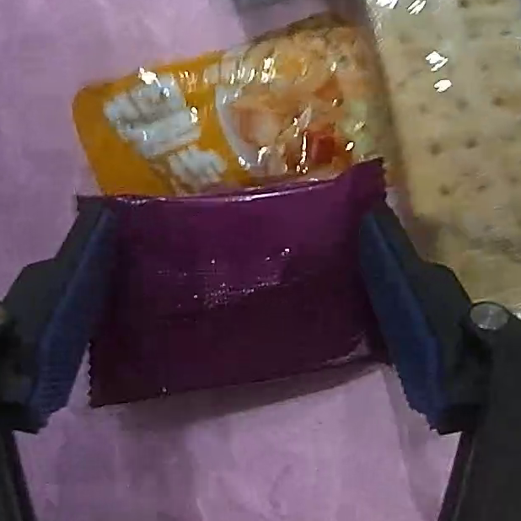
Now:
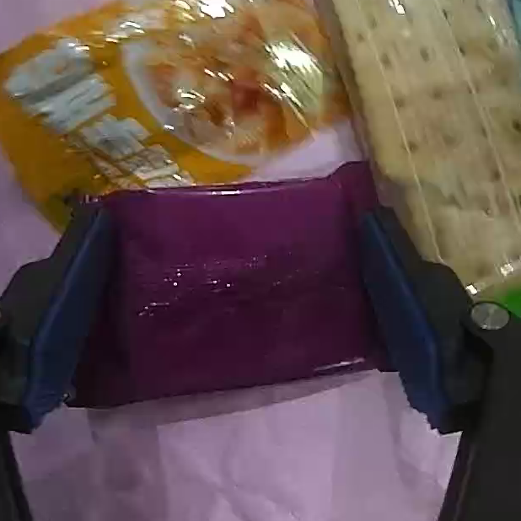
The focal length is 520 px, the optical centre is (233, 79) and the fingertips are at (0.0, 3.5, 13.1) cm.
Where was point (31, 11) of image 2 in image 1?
[99, 68]
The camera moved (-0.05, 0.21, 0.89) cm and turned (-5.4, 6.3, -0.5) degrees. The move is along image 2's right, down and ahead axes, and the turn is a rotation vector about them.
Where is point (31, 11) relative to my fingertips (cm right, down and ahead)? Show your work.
Same point in image 1: (99, 68)
Lens distortion: too large to triangulate
Depth by eye ≈ 14.2 cm
Right of the camera ≈ -5.9 cm
Down from the camera ≈ -2.0 cm
Offset = (right, down, depth) - fingertips = (-5.9, -2.0, 14.2) - (0.0, 3.5, 13.1) = (-5.9, -5.5, 1.1) cm
If I closed now, would that point be between the fingertips? no
